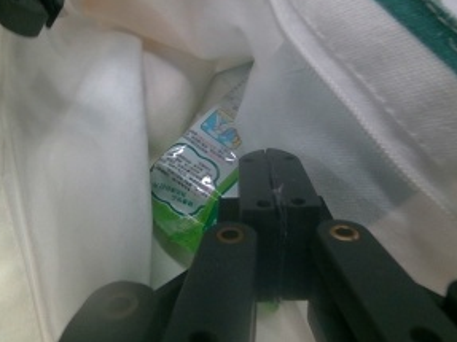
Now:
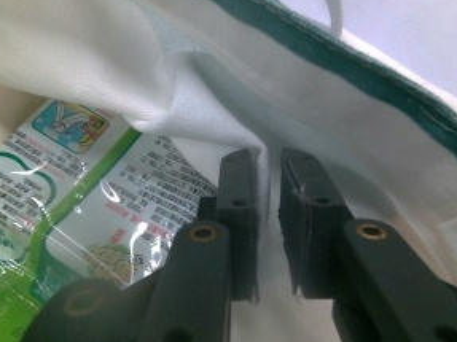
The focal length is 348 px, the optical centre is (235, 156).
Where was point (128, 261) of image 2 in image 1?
hidden
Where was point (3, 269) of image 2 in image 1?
[183, 218]
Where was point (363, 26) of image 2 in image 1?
hidden
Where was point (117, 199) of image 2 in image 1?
hidden
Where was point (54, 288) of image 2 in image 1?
hidden
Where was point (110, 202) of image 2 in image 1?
hidden
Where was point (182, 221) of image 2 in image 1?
hidden
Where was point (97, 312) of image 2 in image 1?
on the gripper
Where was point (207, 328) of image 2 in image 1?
on the gripper
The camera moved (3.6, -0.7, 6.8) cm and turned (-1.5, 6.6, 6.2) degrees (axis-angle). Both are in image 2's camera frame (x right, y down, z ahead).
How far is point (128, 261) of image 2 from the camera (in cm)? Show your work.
Match in image 1: hidden, so can't triangulate
Estimated depth ≈ 11.5 cm
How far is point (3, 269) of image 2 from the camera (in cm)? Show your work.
Match in image 1: (183, 218)
Lens distortion: small
Corrected for the turn = (183, 218) rotated by (1.5, -6.6, -6.2) degrees = (148, 218)
Disparity in x = 148 - 3 = 145 px
Pixels from centre = 148 - 235 = -87 px
Depth = (focal length · move right - pixels from centre · move ahead) / disparity = (348 · 3.6 - (-87) · 6.8) / 145 = (1252.8 - (-591.6)) / 145 = 1844.4 / 145 = 12.7 cm
